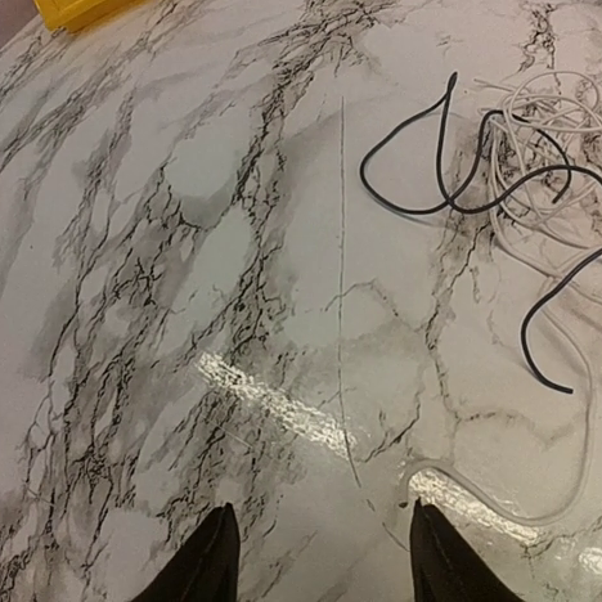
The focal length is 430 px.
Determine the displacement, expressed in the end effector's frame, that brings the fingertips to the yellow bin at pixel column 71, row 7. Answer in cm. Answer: Left 20.7 cm, then up 20.0 cm, then forward 27.4 cm.
